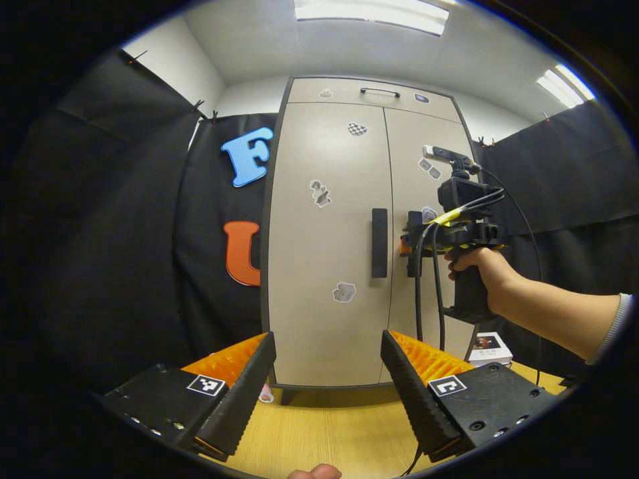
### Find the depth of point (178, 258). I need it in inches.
About 30.3 inches.

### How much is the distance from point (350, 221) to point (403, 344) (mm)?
About 307 millimeters.

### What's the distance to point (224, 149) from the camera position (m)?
About 0.836 meters.

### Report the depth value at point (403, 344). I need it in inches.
About 4.5 inches.

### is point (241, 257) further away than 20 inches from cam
Yes.

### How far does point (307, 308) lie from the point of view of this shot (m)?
About 0.392 meters.

